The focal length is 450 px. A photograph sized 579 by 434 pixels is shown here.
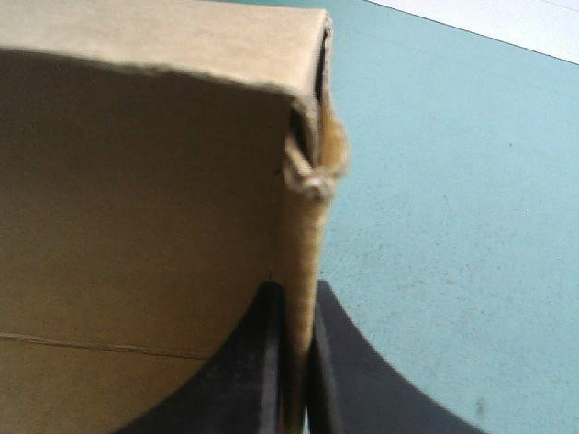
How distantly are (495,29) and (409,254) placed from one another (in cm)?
29.1

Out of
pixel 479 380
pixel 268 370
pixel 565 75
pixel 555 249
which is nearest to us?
pixel 268 370

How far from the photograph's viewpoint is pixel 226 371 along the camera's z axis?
0.258ft

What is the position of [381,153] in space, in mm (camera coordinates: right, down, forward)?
(74, -51, 365)

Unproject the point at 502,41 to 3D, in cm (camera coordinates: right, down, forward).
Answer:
(21.8, -18.0, 46.2)

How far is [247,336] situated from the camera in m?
0.09

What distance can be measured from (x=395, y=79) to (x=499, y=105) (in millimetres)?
98

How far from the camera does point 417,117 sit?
1.284ft

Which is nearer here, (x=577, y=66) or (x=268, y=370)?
(x=268, y=370)

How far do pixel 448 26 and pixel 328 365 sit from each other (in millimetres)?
471

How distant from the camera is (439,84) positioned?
1.368 ft

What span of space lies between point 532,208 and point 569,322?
9.0cm

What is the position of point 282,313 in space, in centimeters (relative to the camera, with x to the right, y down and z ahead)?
(-0.2, 2.1, 10.0)

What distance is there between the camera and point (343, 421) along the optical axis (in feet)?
0.21

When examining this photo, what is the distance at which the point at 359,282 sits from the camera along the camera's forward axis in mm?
304

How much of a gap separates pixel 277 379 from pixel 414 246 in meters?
0.26

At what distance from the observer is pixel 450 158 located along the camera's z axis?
373mm

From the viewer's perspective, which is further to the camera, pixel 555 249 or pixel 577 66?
pixel 577 66

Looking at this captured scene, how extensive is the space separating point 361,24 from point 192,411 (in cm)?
44.9

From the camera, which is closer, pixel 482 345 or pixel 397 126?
pixel 482 345

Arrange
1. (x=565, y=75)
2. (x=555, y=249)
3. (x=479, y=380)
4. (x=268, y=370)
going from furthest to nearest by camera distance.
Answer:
(x=565, y=75)
(x=555, y=249)
(x=479, y=380)
(x=268, y=370)

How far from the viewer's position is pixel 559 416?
27.8cm

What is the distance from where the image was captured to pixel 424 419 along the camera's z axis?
0.06m
